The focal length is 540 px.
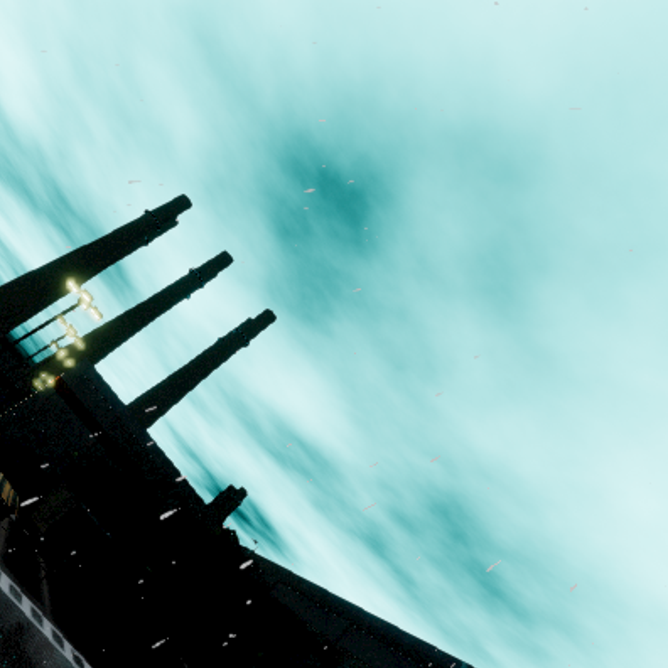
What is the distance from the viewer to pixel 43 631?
958 inches

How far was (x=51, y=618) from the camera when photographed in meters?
28.0

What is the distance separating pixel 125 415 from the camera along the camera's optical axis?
49.3m

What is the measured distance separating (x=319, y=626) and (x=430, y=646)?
9.62 m

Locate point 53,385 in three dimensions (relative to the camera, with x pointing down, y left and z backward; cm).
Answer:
(403, 2334, -4700)

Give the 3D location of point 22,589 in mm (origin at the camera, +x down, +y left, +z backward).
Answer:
(11919, 14583, -27216)

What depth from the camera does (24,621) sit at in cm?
2290

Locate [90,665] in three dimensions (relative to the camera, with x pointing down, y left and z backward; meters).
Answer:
(15.69, 11.52, -27.59)

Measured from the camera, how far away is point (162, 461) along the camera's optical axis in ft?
165

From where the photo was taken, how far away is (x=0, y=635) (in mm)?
18950

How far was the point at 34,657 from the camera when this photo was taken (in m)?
20.4

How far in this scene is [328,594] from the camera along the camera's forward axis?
1438 inches

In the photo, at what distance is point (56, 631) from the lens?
87.3 feet
